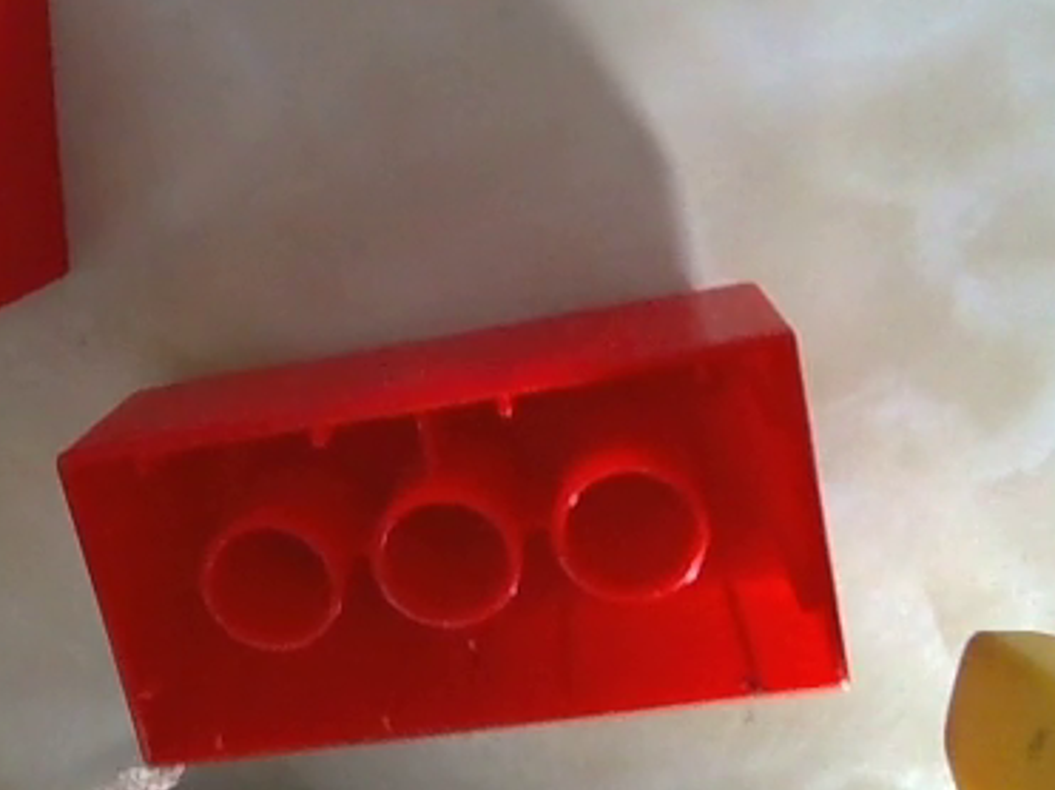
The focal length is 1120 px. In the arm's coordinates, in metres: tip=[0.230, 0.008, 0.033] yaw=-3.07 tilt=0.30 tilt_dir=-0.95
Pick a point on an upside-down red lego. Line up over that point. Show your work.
Upside-down red lego: at (453, 518)
Going straight down, the gripper lands at: (428, 648)
Error right in the picture ≈ 0.003 m
Error up in the picture ≈ 0.012 m
Picture right, in the arm's axes = (cos(yaw), sin(yaw)) = (cos(-3.07), sin(-3.07)) = (-0.997, -0.072)
Picture up, in the arm's axes = (-sin(yaw), cos(yaw)) = (0.072, -0.997)
Move = error right × picture right + error up × picture up = 0.003 × (-0.997, -0.072) + 0.012 × (0.072, -0.997) = (-0.002, -0.012) m
New position = tip + move = (0.230, 0.008) + (-0.002, -0.012) = (0.228, -0.004) m
Length of the move = √((-0.002)² + (-0.012)²) = 0.012 m
Lined up to begin with (within 0.02 m)? 0.012 < 0.02, so yes
